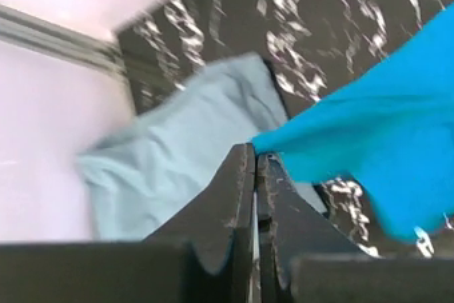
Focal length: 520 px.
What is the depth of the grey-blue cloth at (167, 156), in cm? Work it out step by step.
True span ~ 25.9 cm
Edges: (93, 209), (271, 84)
Span in the image = sqrt((271 - 93)**2 + (209 - 84)**2) = 218 px
Depth = focal length * true span / span in the image = 520 * 25.9 / 218 = 61.8 cm
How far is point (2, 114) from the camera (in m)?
0.566
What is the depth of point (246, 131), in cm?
56.9
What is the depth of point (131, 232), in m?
0.600
